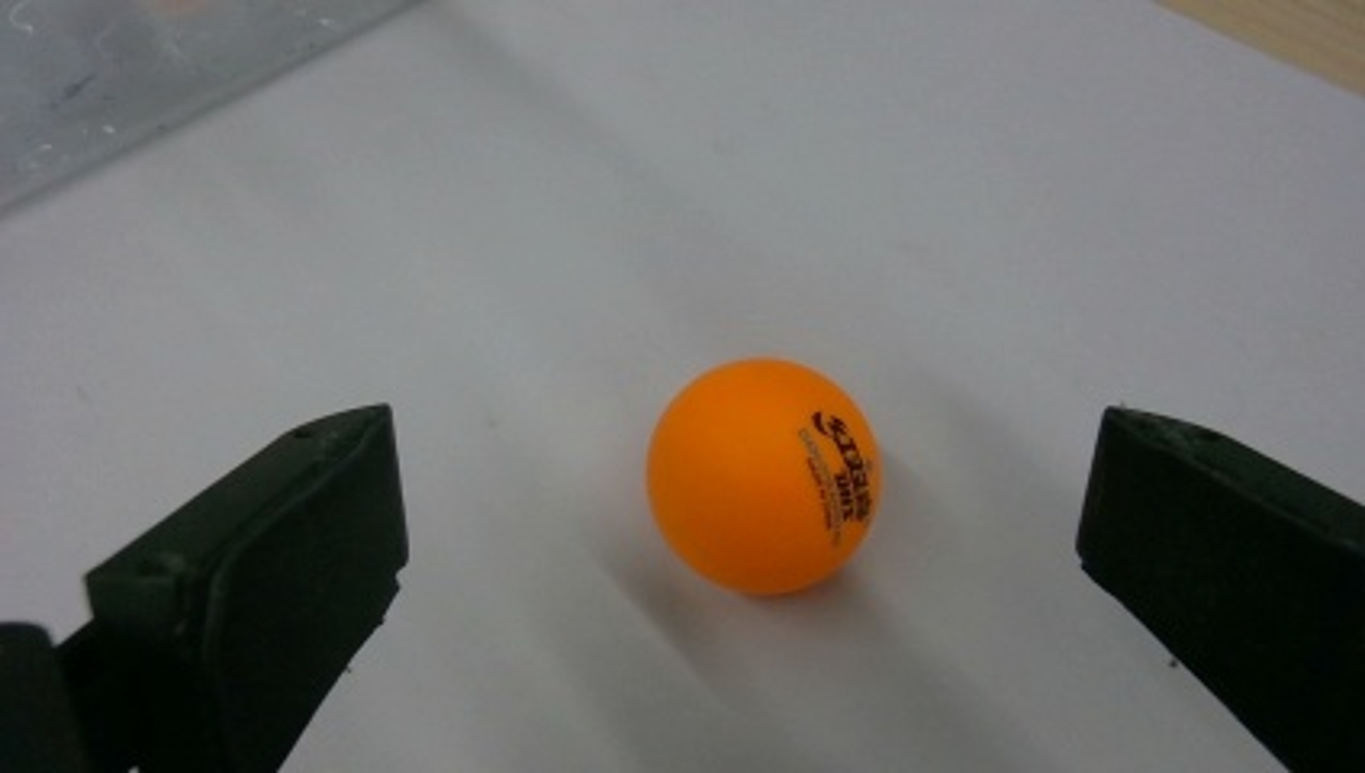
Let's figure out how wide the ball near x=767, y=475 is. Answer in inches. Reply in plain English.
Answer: A grasp on the ball near x=767, y=475 requires a jaw opening of about 1.5 inches.
